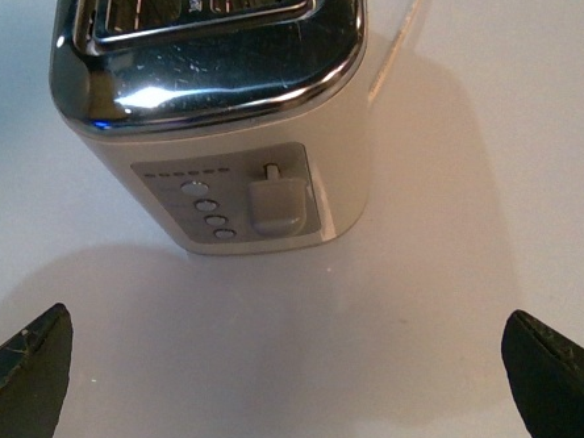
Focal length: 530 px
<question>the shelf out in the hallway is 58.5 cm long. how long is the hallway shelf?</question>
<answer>58.5 cm</answer>
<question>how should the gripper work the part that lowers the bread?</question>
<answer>press straight down on the lever from above and keep clear of the shiny top, which could be hot.</answer>
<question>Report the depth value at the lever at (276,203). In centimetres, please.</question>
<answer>25.4 centimetres</answer>
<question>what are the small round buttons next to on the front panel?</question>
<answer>the toaster's lever</answer>
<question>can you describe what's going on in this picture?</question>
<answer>a cream toaster with a shiny metal top sits on a pale, smooth surface, with a light cord running off behind it. two dark gripper tips poke in from the lower left and right edges, and soft shadows fall across the surface.</answer>
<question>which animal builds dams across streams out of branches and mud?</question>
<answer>beavers build dams out of branches and mud.</answer>
